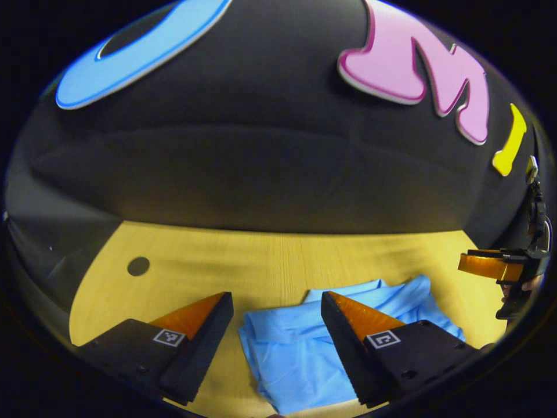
Going by depth from the camera, is the pale yellow wooden table at [233, 261] the nearer one relative to the light blue cloth shirt at [286, 348]? Answer in JSON. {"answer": false}
Need to know how much deeper the point at [149, 230] is than the point at [438, 207]. (Unit: meters) Answer in JSON. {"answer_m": 0.063}
How far away does the point at [430, 202] sit from the point where this was shot (meters)? Answer in JSON. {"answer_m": 0.302}
From this vantage point, how far off is the point at [339, 213] (meters)? Answer in JSON. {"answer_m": 0.340}
Range to the point at [155, 238] (meters)? Answer in JSON. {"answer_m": 0.357}
Is the point at [392, 244] nearer than 0.2 metres to the camera or not? Answer in JSON. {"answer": false}
